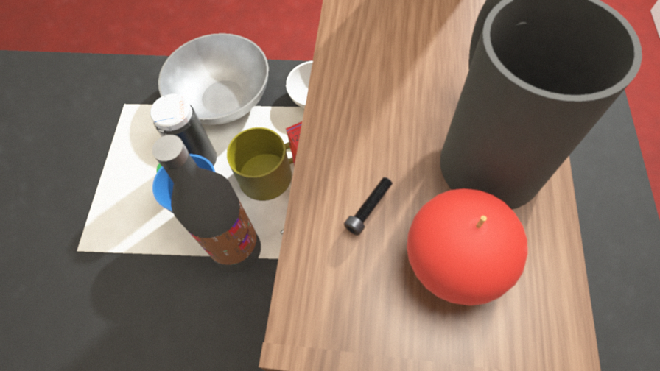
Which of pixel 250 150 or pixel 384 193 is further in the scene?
pixel 250 150

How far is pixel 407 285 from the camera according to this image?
265mm

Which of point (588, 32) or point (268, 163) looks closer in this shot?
point (588, 32)

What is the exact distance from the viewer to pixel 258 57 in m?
0.821

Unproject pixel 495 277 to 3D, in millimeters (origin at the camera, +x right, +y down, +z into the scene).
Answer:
(80, 45, 217)

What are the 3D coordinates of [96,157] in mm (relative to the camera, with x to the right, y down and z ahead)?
(-418, -51, 800)

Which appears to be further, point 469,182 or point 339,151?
point 339,151

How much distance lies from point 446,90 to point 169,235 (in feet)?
1.783

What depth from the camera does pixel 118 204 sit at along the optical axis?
75.2 centimetres

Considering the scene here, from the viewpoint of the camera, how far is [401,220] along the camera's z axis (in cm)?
28.4

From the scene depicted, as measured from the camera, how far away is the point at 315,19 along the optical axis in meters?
1.825

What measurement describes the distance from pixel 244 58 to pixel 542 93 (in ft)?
2.410

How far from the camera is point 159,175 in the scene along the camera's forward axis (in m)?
0.650

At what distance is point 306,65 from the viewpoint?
2.700ft

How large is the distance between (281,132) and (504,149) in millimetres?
609

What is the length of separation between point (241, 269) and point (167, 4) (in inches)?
63.50

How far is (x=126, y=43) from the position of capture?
181.0 cm
